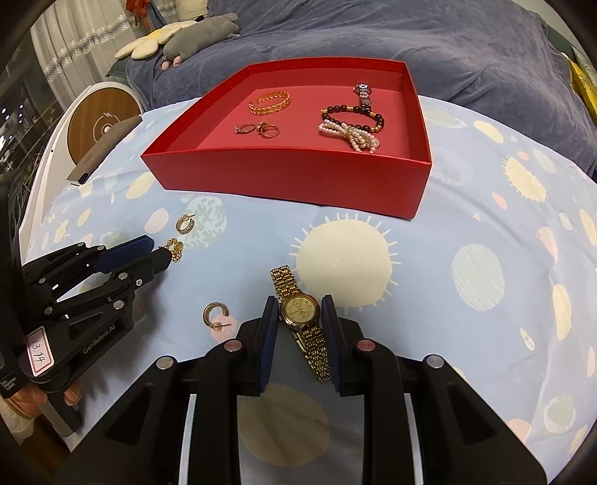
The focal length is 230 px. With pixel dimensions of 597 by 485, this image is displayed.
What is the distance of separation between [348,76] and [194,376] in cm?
36.1

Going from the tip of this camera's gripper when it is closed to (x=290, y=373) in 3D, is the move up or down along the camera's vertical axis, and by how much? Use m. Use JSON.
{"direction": "down", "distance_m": 0.035}

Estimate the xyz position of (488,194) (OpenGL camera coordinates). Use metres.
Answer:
(0.168, 0.043, -0.148)

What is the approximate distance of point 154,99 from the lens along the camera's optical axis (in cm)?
83.0

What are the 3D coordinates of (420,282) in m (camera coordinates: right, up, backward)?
(0.075, -0.025, -0.126)

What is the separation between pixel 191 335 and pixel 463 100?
830 mm

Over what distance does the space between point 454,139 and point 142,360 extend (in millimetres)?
349

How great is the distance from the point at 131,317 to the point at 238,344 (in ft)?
0.26

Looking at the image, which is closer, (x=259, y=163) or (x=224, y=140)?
(x=259, y=163)

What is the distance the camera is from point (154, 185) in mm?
222

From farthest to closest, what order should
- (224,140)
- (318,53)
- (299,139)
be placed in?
1. (318,53)
2. (224,140)
3. (299,139)

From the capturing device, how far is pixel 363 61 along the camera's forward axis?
0.23 m

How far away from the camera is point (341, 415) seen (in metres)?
0.09

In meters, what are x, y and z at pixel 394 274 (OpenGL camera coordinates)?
(0.059, -0.019, -0.132)

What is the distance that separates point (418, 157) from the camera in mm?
137

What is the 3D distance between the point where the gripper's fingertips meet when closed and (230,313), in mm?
45

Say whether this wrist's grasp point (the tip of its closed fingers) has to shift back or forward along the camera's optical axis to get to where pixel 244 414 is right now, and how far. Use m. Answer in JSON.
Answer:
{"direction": "back", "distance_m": 0.029}

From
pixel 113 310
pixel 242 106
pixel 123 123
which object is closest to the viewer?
pixel 113 310

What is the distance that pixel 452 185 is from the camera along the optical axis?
15.7 cm

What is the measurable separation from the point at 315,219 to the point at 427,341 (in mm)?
109

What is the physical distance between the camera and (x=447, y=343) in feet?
0.34

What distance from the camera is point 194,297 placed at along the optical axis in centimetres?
14.4

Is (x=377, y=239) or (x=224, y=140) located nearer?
(x=377, y=239)

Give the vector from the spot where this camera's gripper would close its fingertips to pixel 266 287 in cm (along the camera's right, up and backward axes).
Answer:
(-2.1, 0.8, -1.2)

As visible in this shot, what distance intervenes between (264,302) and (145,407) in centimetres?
9.6

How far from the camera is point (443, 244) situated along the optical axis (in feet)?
0.44

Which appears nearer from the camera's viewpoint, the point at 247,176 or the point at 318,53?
the point at 247,176
